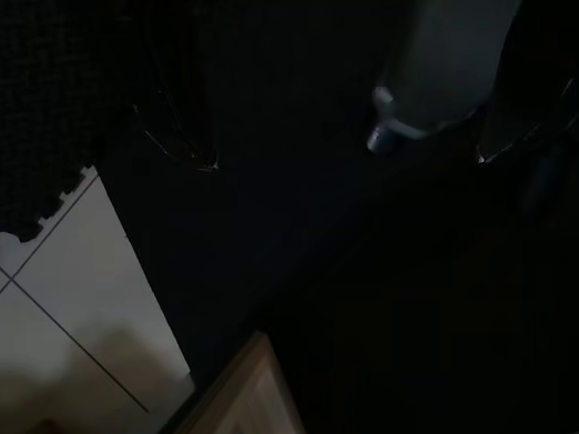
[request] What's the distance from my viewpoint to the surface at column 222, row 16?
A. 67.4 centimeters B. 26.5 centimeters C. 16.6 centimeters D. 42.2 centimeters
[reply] A
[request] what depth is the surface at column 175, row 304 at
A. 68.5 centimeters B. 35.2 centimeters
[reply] A
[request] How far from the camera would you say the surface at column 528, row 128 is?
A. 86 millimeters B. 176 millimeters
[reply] A
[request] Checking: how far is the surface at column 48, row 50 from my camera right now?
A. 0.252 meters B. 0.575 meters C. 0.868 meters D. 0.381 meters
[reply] B
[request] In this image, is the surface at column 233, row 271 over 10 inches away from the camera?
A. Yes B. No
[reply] A
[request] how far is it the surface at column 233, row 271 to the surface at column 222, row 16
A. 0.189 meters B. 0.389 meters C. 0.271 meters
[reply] B
